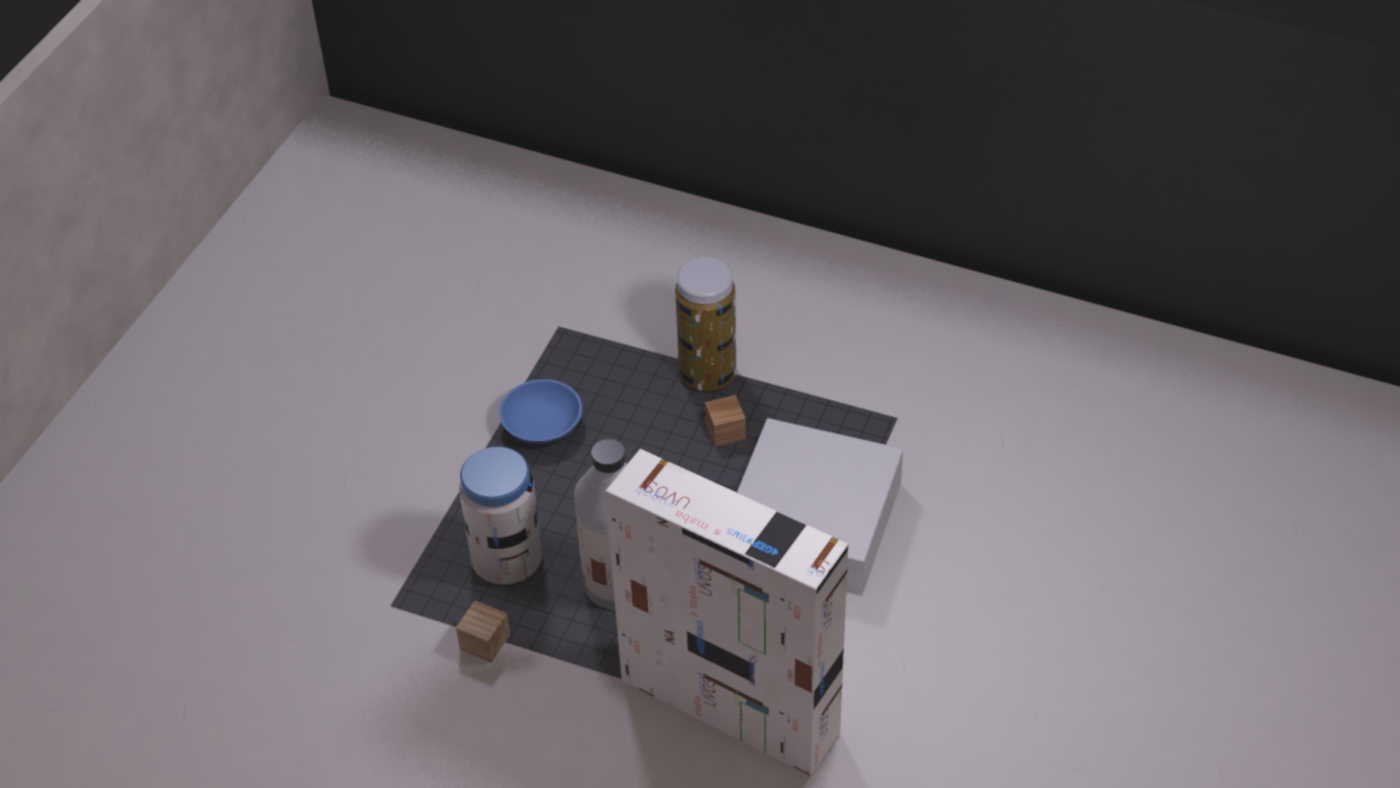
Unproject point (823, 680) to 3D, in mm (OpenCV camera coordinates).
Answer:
(107, 249, 1876)

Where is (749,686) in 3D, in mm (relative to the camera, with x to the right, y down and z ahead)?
(44, 259, 1913)

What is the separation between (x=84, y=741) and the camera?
2.006 meters

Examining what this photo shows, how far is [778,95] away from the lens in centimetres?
234.6

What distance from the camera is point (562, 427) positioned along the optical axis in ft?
7.372

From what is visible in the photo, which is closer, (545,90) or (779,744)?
(779,744)

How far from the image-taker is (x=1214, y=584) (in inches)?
82.54

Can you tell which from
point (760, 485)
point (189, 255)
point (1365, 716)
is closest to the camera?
point (1365, 716)

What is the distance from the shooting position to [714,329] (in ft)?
7.242

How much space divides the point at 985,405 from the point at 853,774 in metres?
0.475

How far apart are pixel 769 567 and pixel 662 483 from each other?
12.7 centimetres

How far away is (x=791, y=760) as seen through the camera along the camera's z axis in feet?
6.431

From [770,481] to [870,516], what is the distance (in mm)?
106

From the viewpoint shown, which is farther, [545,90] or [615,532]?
[545,90]

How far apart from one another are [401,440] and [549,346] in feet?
0.648

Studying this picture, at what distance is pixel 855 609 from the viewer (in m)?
2.087

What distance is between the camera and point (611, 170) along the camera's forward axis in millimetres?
2536
